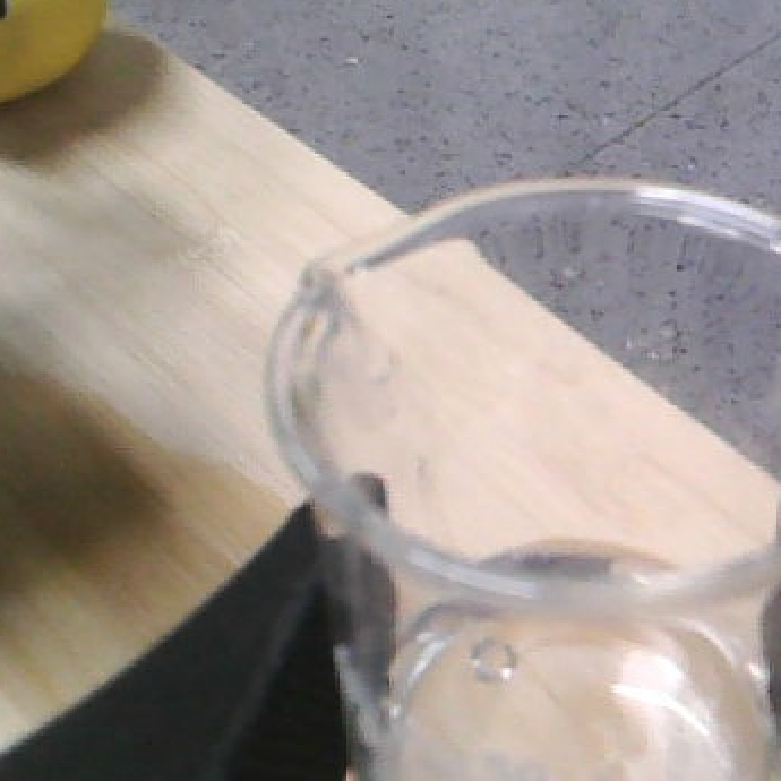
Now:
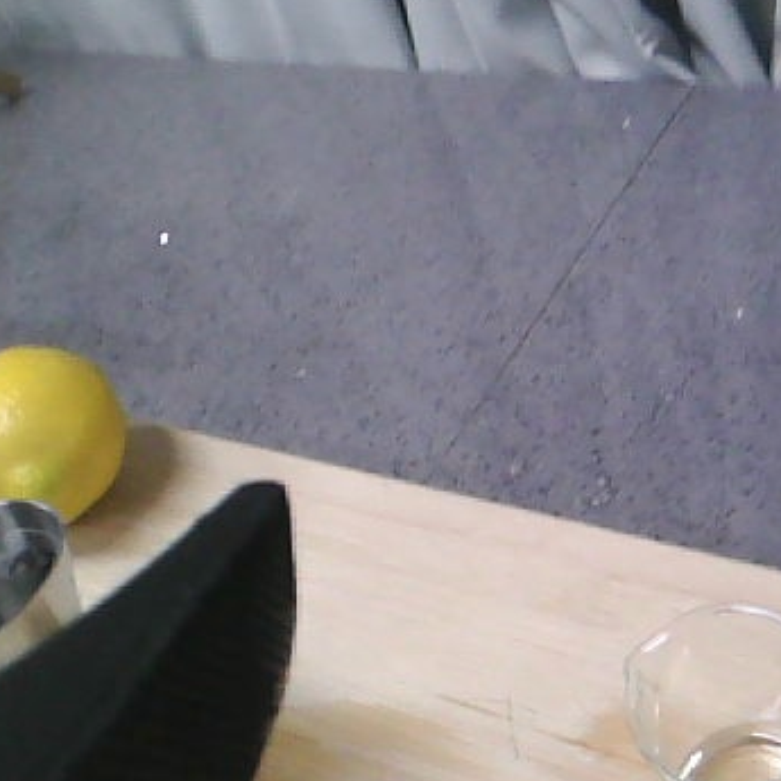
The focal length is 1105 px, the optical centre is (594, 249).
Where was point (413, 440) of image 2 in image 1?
[454, 186]
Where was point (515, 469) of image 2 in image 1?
[570, 273]
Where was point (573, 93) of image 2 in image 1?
out of view
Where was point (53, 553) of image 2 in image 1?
out of view
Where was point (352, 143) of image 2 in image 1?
out of view
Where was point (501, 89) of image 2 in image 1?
out of view
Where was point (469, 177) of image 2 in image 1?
out of view
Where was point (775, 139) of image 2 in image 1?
out of view
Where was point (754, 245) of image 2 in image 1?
out of view
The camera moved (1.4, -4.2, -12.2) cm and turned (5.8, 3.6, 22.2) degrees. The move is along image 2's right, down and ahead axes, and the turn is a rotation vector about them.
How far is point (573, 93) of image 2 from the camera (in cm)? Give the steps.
In image 1: out of view, so can't triangulate
Depth by eye ≈ 67.1 cm
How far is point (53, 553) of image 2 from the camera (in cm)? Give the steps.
In image 1: out of view, so can't triangulate
Depth by eye ≈ 26.6 cm
